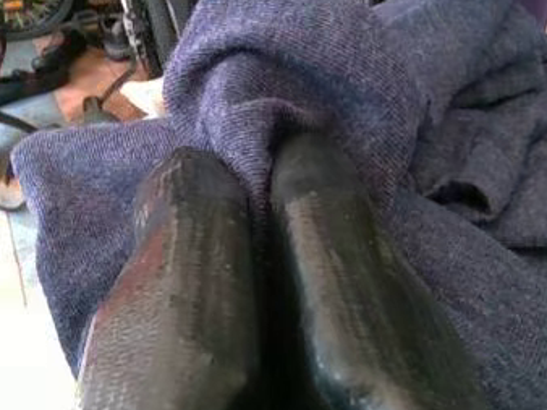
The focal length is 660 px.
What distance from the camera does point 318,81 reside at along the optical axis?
0.319ft

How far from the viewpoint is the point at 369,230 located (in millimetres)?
71

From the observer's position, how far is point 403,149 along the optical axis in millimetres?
100

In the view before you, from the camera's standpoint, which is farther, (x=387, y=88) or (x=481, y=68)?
(x=481, y=68)

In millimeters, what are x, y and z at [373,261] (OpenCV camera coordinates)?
(10, 5, 66)

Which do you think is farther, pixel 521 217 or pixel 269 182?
pixel 521 217

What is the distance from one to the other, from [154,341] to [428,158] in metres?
0.078

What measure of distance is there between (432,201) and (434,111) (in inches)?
0.79

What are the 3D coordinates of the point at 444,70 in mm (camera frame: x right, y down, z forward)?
(32, -26, 125)

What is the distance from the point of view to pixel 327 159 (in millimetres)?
84

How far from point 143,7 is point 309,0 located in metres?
1.187

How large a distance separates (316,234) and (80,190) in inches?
2.14

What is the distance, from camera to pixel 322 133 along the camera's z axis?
0.093 m

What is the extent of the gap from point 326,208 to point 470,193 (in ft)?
0.181

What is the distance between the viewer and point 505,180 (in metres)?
0.123

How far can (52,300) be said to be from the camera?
107 millimetres

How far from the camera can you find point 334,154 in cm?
8.6

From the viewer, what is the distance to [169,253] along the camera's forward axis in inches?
2.56

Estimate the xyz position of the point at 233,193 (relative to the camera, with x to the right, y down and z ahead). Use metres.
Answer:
(-0.005, -0.001, 0.079)

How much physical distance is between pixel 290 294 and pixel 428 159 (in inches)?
2.43
